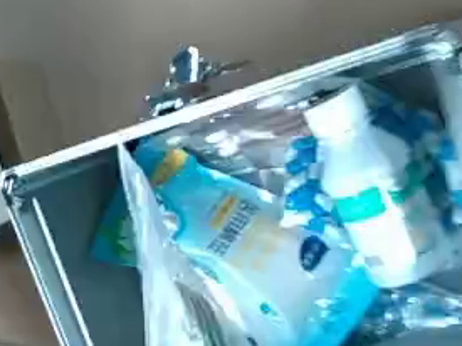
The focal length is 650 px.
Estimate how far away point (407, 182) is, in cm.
30.4
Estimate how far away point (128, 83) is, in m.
0.437
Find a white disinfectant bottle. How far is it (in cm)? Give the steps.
Pixel: (372, 177)
Edges: (331, 97), (425, 275)
Apparent size = sqrt((425 - 331)^2 + (275 - 97)^2) = 201 px
True size ≈ 9.5 cm
Depth = focal length * true size / apparent size = 650 * 9.5 / 201 = 30.7 cm
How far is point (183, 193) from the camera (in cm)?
38.9
